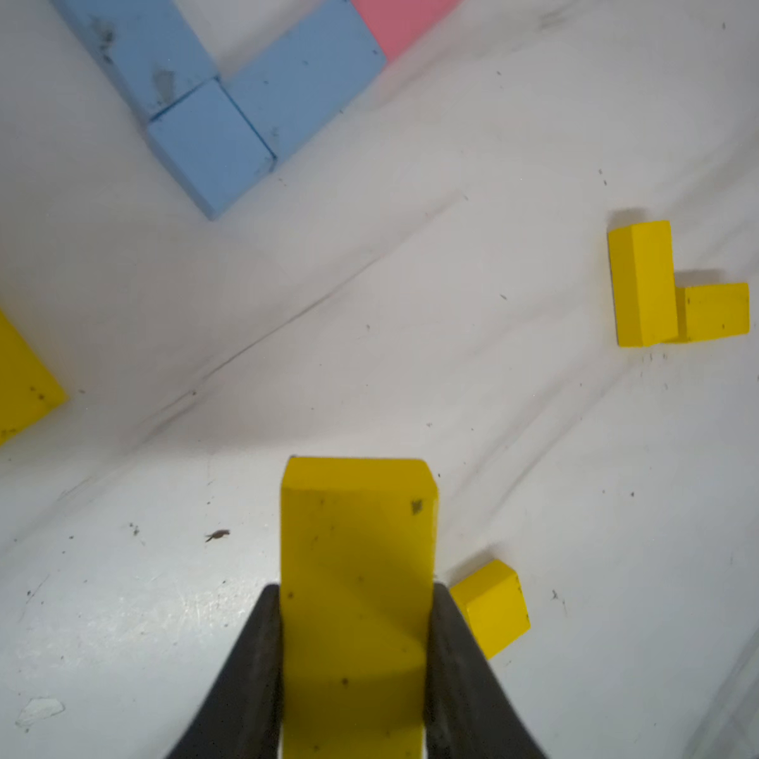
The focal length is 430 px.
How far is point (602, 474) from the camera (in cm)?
23.7
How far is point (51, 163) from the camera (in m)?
0.137
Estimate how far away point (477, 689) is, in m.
0.065
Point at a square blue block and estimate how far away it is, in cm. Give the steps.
Pixel: (205, 143)
Edge pixels: (174, 176), (247, 122)
Size in pixels = sqrt((247 - 174)**2 + (176 - 122)**2) = 91 px
Real size ~ 3.0 cm
Distance = focal length * real size / size in pixels = 430 * 3.0 / 91 = 14.2 cm
